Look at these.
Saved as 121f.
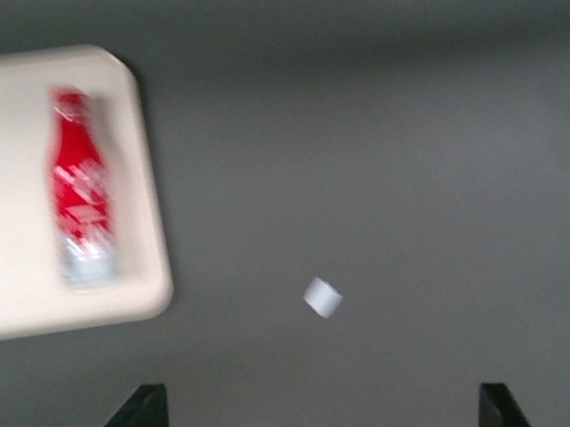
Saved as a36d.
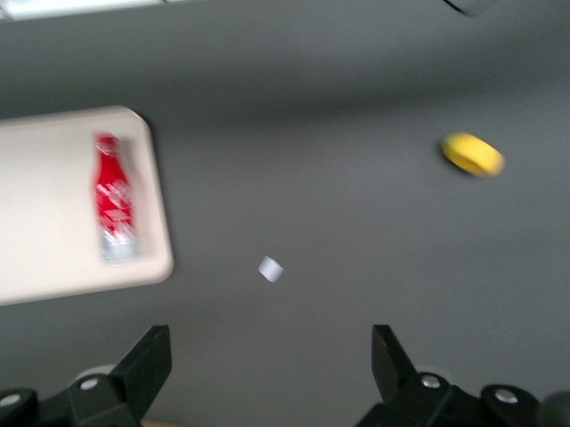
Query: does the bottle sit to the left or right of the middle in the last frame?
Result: Left.
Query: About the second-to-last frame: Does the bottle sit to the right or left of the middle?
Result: Left.
